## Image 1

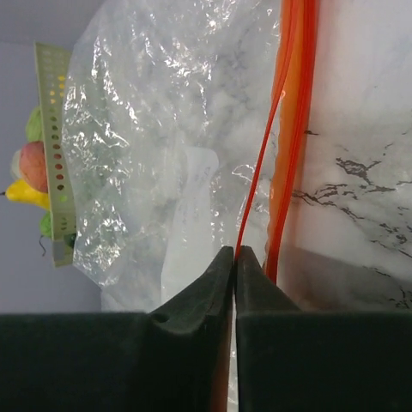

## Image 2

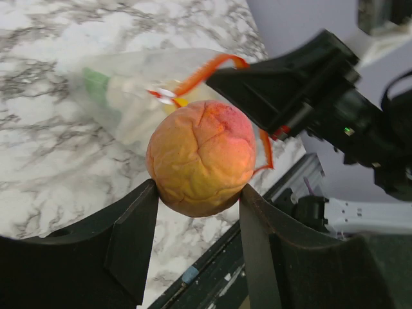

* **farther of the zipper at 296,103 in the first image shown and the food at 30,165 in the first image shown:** the food
